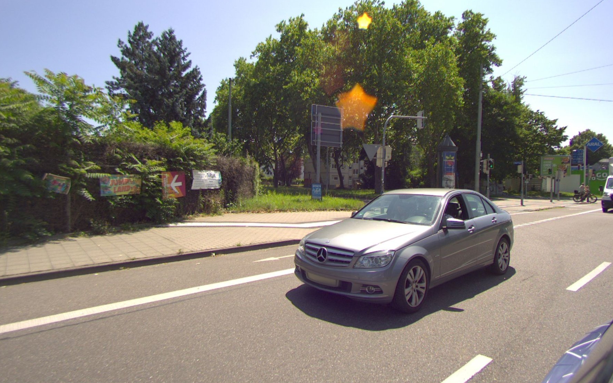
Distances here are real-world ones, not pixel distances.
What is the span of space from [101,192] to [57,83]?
8.92 feet

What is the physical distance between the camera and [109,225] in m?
9.29

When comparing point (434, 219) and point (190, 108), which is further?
point (190, 108)

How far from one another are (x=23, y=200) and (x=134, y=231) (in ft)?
8.20

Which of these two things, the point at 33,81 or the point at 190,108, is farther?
the point at 190,108

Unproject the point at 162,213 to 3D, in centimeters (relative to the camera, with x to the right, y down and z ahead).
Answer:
(-439, 64, 1043)

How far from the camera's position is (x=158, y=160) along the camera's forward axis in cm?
1038

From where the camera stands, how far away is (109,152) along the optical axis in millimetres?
9725

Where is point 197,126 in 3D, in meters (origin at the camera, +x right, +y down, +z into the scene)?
(-10.23, -5.84, 31.73)

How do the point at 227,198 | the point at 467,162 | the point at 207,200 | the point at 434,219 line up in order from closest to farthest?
1. the point at 434,219
2. the point at 207,200
3. the point at 227,198
4. the point at 467,162

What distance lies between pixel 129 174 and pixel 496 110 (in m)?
48.0

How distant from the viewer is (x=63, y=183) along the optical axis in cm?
809

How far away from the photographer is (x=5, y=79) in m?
8.50

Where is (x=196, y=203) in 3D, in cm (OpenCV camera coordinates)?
(-409, 44, 1269)

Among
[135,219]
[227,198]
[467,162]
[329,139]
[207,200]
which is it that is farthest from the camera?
[467,162]

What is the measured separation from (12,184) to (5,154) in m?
0.62

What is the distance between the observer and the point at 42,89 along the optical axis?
8.17m

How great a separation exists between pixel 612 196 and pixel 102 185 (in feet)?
84.0

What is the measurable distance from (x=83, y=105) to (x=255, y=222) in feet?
19.8

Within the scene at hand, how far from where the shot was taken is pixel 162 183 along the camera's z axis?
1066cm

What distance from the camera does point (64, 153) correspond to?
8481 mm

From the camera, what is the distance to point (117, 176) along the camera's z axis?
369 inches
